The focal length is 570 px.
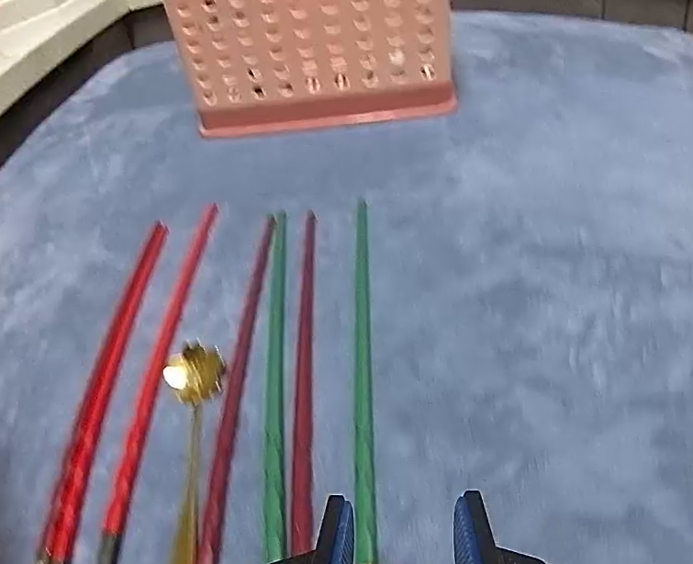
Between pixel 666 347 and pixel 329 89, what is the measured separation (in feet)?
0.867

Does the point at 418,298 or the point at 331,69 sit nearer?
the point at 418,298

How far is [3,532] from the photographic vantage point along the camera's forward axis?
0.207 meters

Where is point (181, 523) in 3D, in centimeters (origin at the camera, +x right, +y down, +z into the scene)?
(-6.6, 9.0, 19.9)

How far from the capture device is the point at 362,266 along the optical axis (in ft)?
0.912

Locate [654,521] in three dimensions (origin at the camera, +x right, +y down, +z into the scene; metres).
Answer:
(0.109, 0.082, 0.167)

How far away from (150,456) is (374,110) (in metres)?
0.265

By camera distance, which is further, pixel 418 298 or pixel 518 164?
pixel 518 164

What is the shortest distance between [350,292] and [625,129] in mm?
228

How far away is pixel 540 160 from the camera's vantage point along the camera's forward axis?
12.82 inches

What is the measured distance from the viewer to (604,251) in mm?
265

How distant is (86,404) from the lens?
0.247m

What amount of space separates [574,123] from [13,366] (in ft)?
1.238

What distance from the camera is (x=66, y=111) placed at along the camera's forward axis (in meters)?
0.525

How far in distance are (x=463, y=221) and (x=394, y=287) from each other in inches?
2.27

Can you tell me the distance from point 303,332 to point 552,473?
12.3 centimetres

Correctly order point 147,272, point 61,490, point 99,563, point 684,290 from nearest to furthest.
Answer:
point 99,563 → point 61,490 → point 684,290 → point 147,272

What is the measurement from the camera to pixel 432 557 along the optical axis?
175 mm

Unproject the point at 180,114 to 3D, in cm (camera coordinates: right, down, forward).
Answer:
(-13.9, -14.3, 45.0)

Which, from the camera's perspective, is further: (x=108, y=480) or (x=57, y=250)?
(x=57, y=250)

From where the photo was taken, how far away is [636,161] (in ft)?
1.039

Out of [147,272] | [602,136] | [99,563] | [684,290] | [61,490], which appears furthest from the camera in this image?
[602,136]

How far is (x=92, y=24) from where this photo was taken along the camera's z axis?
0.676 meters
